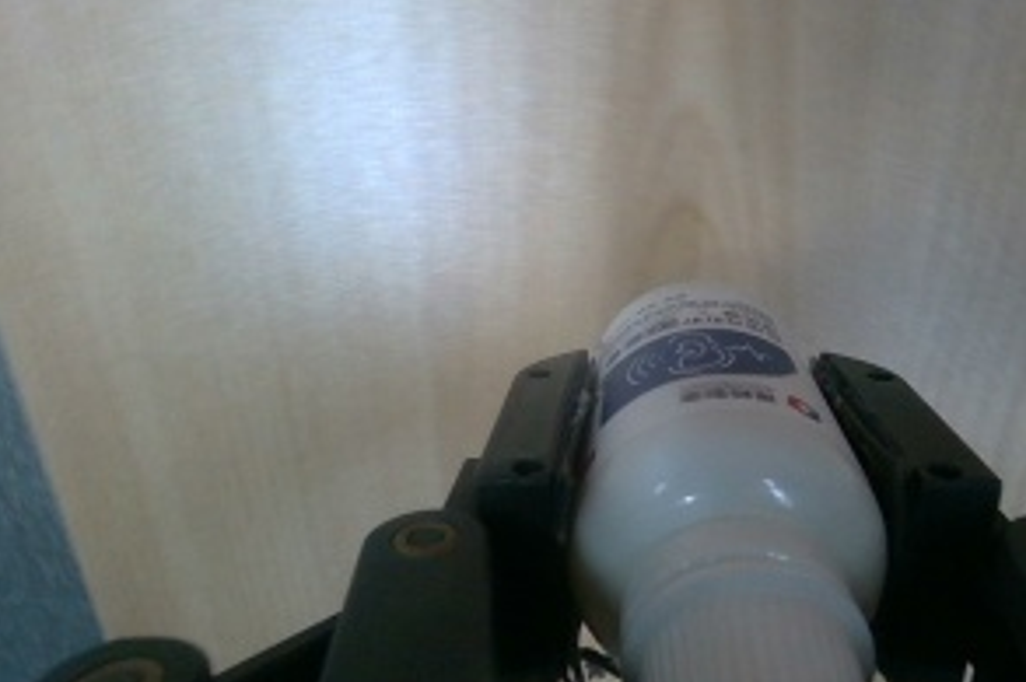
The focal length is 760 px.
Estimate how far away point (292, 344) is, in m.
0.141
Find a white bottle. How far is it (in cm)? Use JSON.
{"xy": [726, 550], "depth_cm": 6.5}
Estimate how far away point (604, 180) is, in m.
0.130
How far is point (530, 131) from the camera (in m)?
0.126
